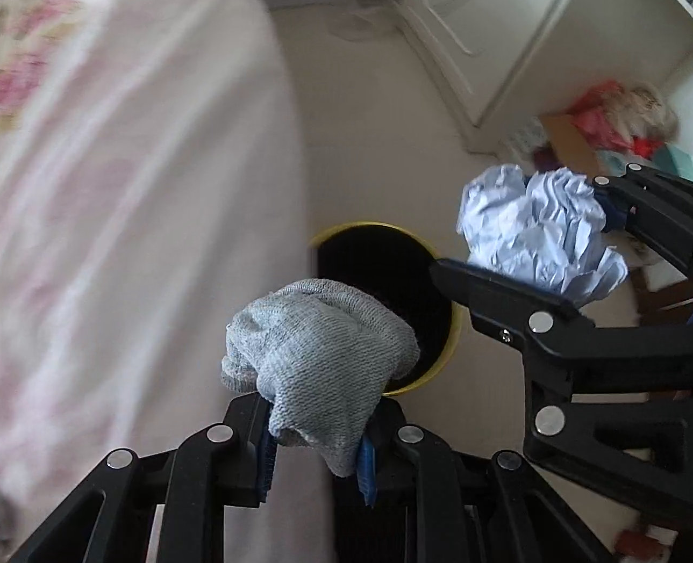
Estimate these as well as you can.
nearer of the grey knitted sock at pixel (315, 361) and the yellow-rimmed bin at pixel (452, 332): grey knitted sock
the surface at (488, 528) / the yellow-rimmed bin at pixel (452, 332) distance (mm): 412
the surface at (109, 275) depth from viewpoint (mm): 154
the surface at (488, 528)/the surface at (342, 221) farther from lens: surface at (342, 221)
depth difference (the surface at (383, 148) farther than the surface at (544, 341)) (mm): 745
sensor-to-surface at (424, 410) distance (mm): 661
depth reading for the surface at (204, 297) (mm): 176
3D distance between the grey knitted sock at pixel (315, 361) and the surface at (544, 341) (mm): 59
